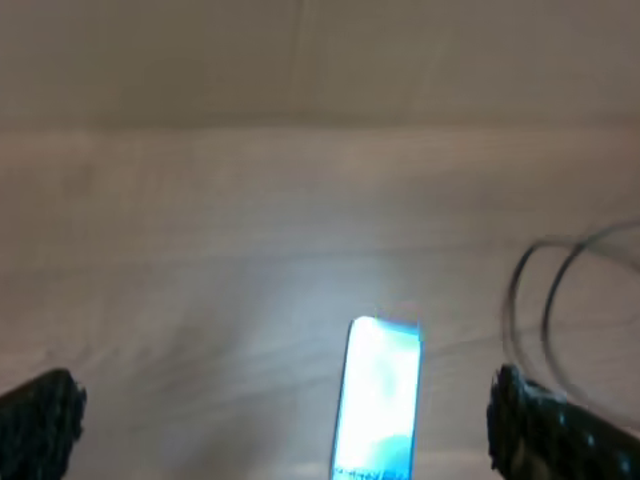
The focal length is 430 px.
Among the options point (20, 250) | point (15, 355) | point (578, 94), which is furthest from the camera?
point (578, 94)

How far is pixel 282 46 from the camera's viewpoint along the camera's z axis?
0.42m

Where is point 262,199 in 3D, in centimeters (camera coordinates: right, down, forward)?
(-6.7, -4.6, 49.0)

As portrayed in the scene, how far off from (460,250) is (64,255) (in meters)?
0.43

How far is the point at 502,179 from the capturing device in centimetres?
54.6

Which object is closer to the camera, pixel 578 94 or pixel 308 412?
pixel 308 412

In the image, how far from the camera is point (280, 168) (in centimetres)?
50.6

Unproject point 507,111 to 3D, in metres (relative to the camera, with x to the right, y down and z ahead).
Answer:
(0.234, -0.161, 0.559)

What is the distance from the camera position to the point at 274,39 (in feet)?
1.34

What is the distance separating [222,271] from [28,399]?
385 millimetres

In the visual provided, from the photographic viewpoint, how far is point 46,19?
1.171 ft

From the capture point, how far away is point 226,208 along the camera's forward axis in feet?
1.58

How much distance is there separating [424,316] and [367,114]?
0.25 m

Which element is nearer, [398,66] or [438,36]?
[438,36]

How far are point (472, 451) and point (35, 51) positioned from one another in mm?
573

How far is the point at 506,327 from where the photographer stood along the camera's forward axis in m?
0.49

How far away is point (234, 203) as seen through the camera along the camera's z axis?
1.588 feet

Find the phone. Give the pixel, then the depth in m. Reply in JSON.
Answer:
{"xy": [382, 392], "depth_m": 0.435}
